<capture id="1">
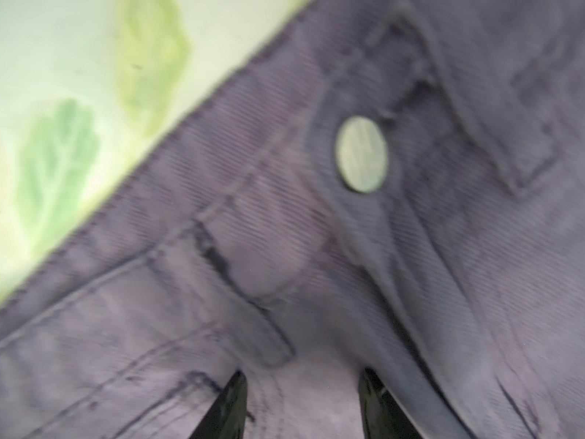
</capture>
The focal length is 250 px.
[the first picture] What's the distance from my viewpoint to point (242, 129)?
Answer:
3.1 inches
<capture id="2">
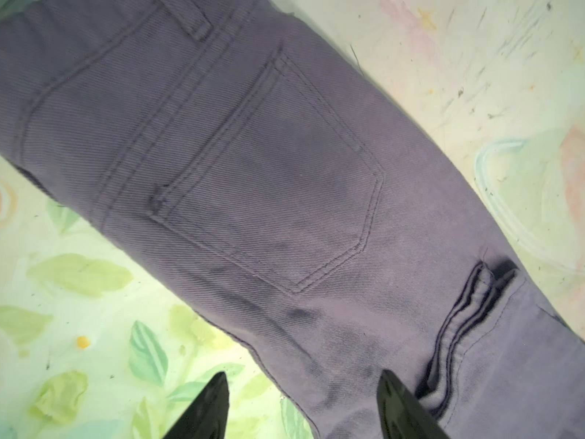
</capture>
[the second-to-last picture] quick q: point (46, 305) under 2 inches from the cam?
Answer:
no
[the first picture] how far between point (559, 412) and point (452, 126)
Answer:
4.3 inches
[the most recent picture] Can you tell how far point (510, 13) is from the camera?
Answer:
9.3 inches
